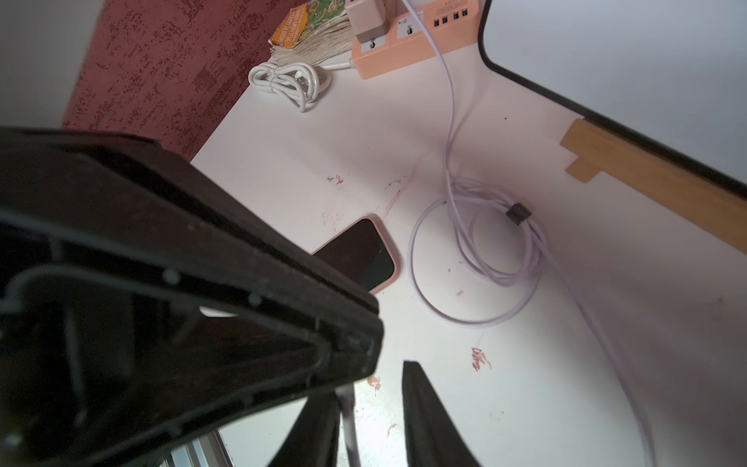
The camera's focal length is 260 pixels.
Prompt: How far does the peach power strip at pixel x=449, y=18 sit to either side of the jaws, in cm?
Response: 9 right

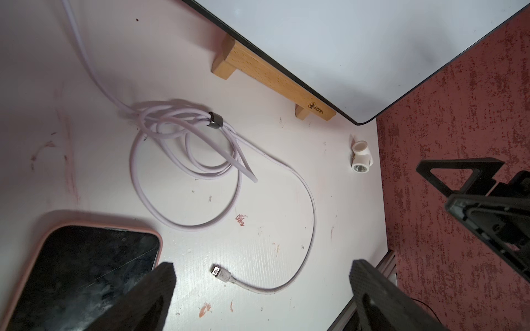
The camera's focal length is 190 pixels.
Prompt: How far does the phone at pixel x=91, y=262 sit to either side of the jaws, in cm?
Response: 12 left

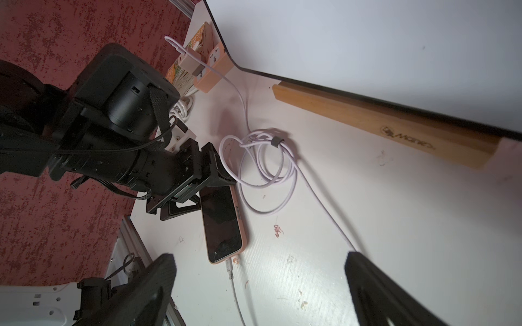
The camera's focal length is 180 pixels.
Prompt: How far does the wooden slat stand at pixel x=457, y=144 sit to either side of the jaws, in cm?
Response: 13 right

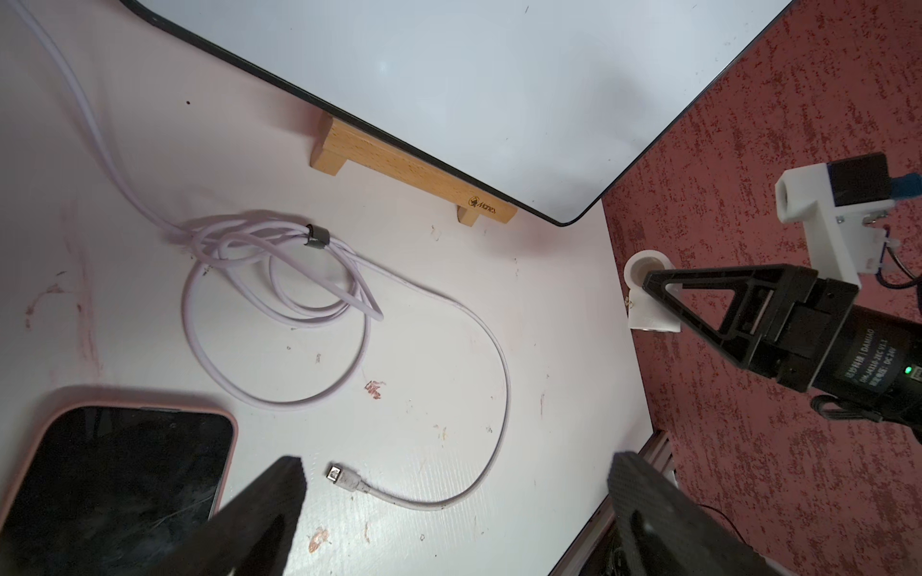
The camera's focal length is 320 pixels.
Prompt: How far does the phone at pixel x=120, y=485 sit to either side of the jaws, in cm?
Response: 16 left

